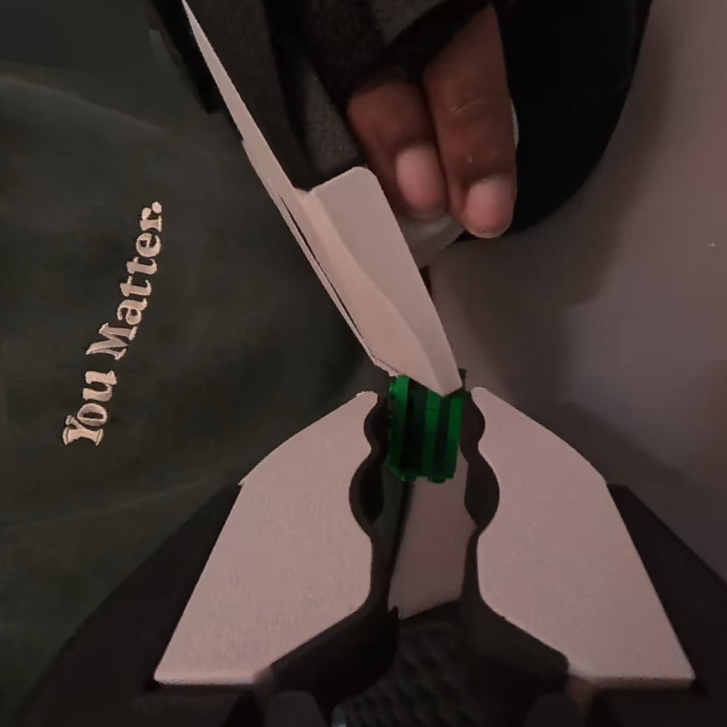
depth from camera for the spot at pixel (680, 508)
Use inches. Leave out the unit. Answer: 5.2
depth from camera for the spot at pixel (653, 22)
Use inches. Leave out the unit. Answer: 7.0
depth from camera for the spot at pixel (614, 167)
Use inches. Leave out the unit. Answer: 7.2
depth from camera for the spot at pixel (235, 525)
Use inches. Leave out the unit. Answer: 3.4
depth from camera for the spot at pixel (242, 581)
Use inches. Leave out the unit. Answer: 2.9
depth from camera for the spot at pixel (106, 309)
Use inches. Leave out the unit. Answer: 10.3
